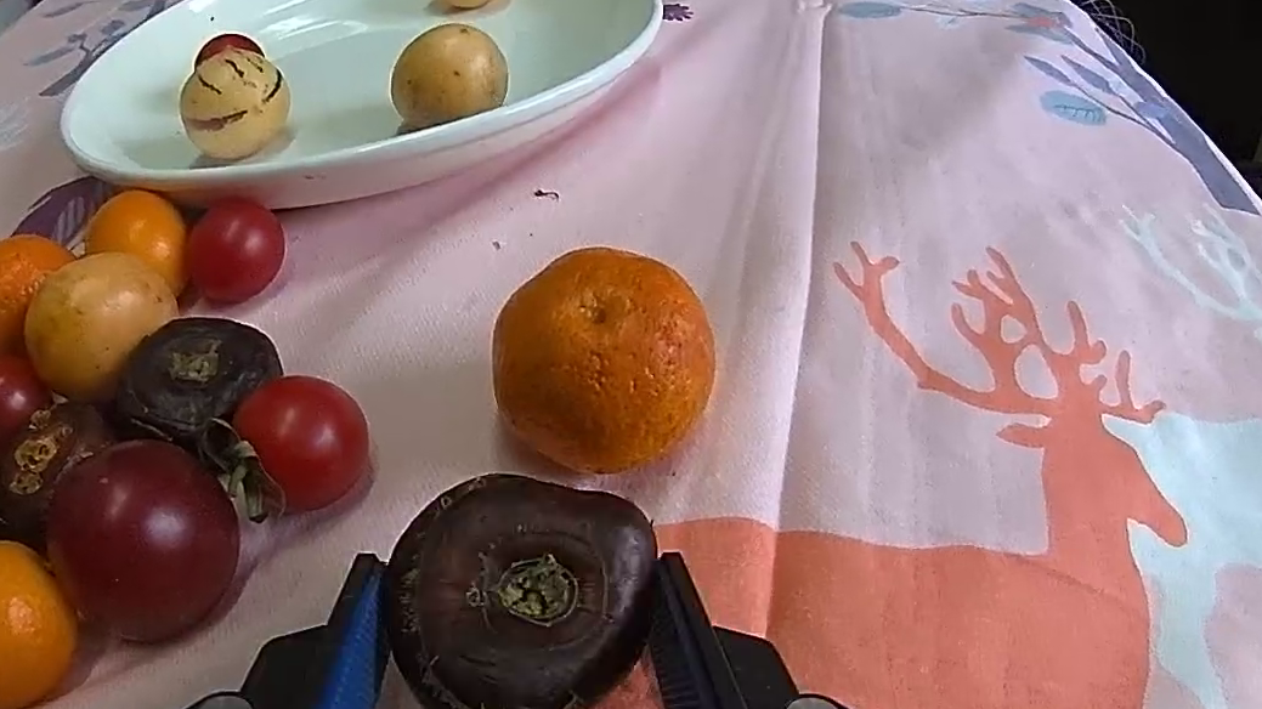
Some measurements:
If you counted objects on each side of the photo's vertical midline, which side's count, right or left, would include the plate at pixel <332, 15>?
Left
If you guide a person facing the camera toward the plate at pixel <332, 15> by clock directions, with 12 straight ahead, is it closer to 9 o'clock or 3 o'clock?
3 o'clock
